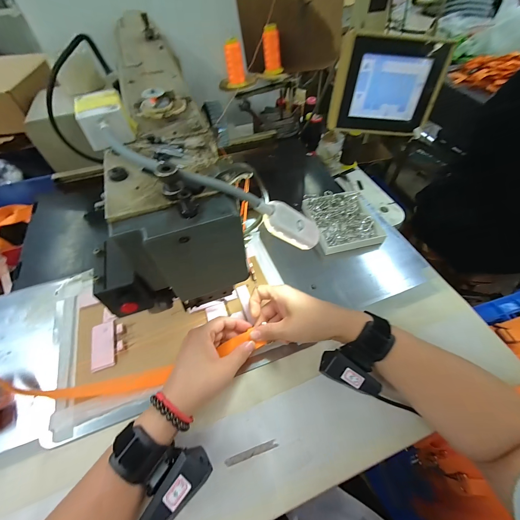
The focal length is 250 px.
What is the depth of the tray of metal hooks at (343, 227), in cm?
50.8
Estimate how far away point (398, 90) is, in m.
0.414
